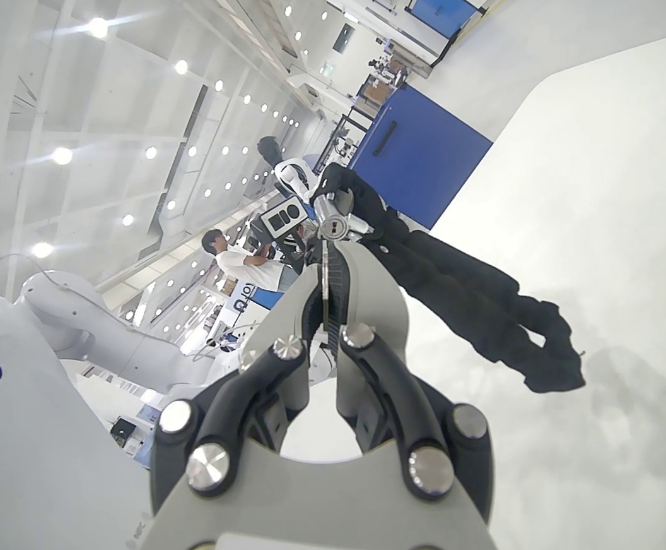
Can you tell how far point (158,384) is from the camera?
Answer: roughly 49.4 centimeters
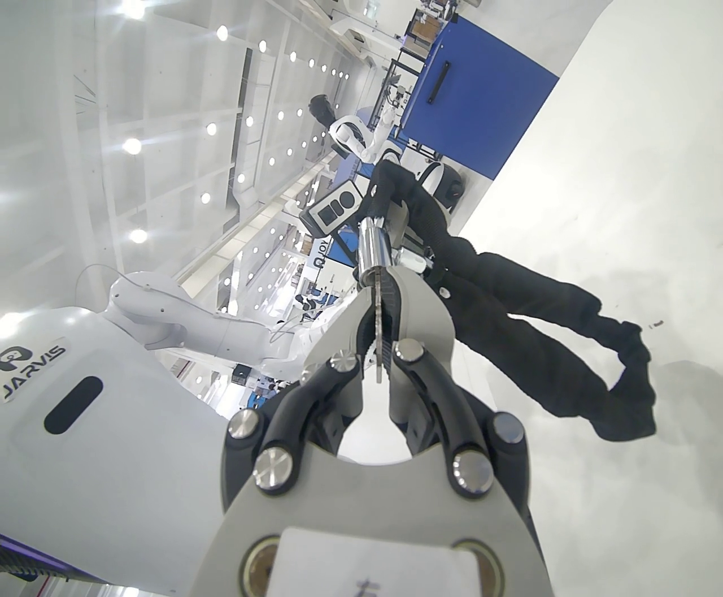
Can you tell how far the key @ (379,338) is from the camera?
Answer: roughly 11.1 centimeters
